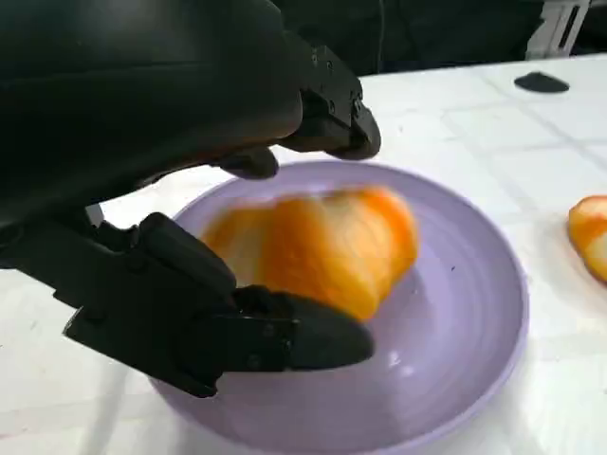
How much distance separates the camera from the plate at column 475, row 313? 19.3 centimetres
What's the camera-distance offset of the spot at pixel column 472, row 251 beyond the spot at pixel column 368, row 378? 4.2 centimetres
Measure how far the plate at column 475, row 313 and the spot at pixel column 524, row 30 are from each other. 67.8 centimetres
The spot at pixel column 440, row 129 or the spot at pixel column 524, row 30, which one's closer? the spot at pixel column 440, row 129
